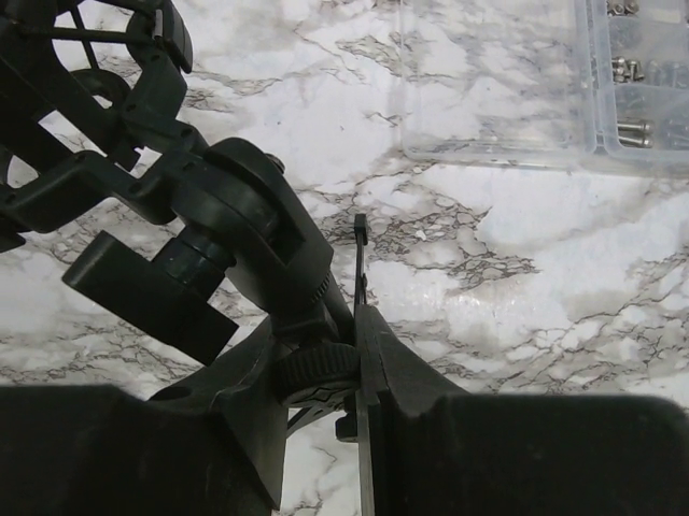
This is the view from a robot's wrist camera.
- the surface at <431, 425>-the surface at <351, 289> closer to camera: the surface at <431, 425>
- the surface at <567, 352> depth from viewpoint: 30.0 centimetres
- camera depth of the surface at <466, 142>: 31.0 centimetres
- the surface at <435, 276> observed depth: 29.3 centimetres
- less depth (the surface at <251, 378> vs the surface at <425, 296>): the surface at <251, 378>
- distance between the surface at <466, 142> and the surface at <431, 425>: 30.1 centimetres
- spatial distance the surface at <351, 289> to the surface at <435, 276>: 6.0 centimetres
